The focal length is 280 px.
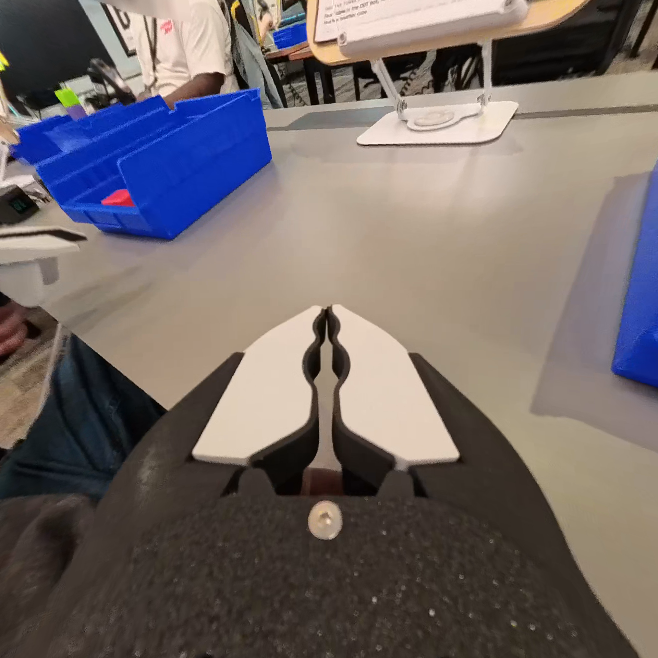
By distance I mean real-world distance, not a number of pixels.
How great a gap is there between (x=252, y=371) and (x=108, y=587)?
2.09 inches

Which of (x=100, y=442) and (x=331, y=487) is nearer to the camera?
(x=331, y=487)

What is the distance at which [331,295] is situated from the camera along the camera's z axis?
248mm

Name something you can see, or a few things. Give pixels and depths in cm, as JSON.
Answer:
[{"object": "red cube", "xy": [117, 197], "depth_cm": 41.3}]

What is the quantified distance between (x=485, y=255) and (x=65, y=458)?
1.579 ft

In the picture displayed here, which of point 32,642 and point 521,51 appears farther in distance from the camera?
point 521,51

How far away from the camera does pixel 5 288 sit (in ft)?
0.80

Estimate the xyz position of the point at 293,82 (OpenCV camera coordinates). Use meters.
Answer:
(-0.506, -3.549, 3.973)

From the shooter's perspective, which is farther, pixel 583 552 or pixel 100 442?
pixel 100 442

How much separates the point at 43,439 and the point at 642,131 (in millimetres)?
782

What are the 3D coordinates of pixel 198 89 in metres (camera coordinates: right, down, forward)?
(-0.497, -0.911, 1.053)

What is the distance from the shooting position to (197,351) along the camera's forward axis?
23.7cm

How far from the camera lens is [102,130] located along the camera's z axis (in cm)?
75.6

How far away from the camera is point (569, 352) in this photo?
17.0 centimetres

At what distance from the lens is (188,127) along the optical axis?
1.179 ft

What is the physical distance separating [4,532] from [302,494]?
29.7 cm

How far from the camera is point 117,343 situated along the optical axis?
266 millimetres

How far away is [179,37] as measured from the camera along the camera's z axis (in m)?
1.04
